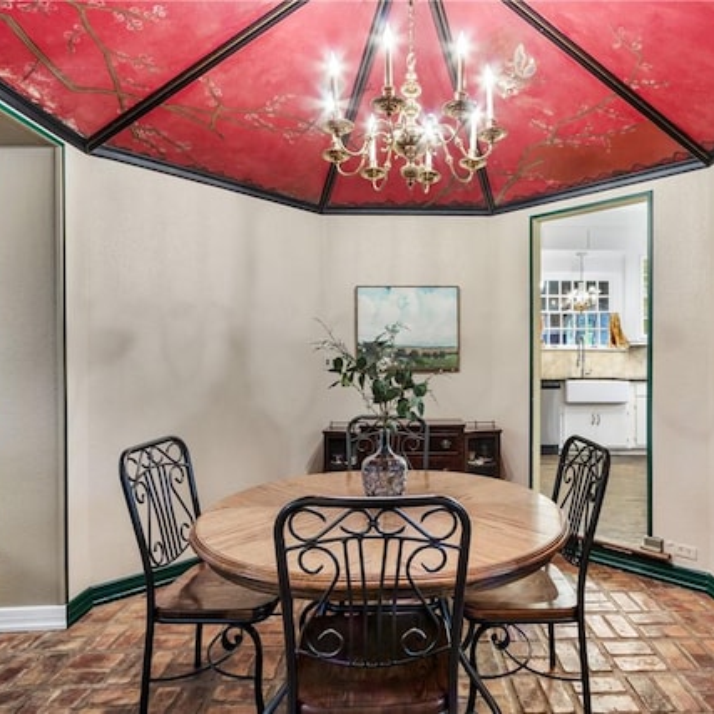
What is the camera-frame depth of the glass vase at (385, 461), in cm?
186.2
